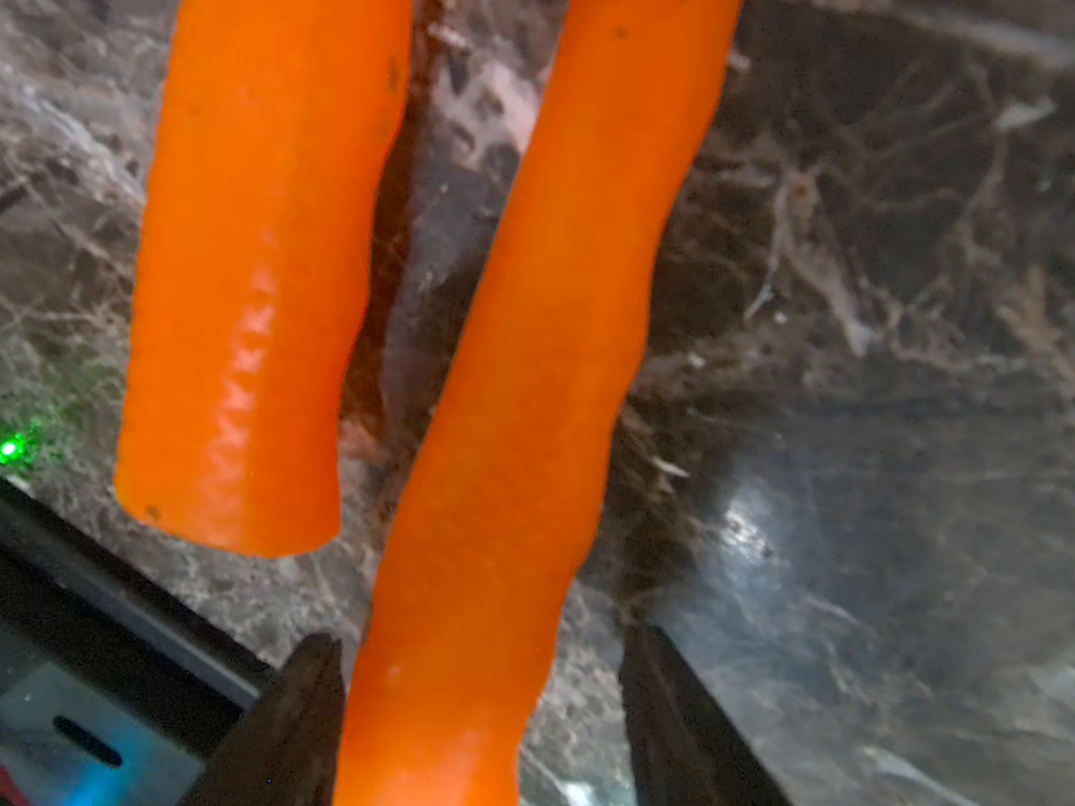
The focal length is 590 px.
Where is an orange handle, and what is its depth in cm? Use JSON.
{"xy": [231, 180], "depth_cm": 6.5}
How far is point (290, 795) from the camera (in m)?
0.07
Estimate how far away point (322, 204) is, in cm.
6.7
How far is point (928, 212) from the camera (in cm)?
7.3
